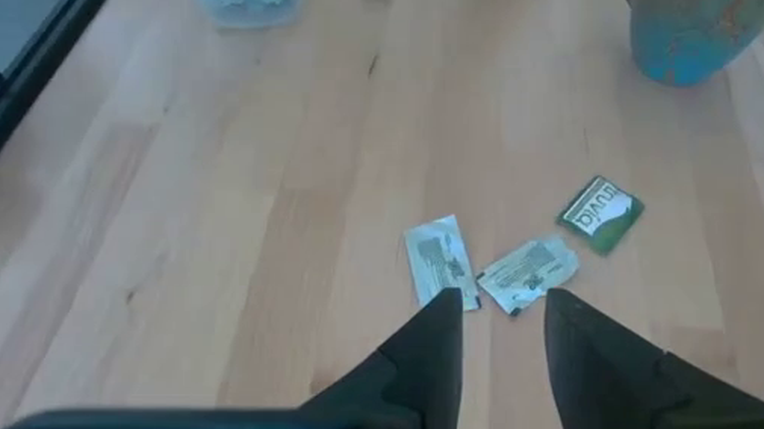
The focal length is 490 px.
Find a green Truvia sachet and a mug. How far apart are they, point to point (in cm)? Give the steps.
Green Truvia sachet: pixel (599, 215), depth ≈ 32.2 cm
Mug: pixel (704, 11), depth ≈ 32.7 cm
Offset in the image plane ≈ 15.6 cm
Depth offset = 32.7 - 32.2 = 0.5 cm
Total distance = √(offset in the image plane² + depth offset²) = √(15.6² + 0.5²) = 15.6 cm
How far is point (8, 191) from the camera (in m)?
0.305
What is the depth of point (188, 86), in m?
0.360
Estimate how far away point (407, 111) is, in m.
0.362
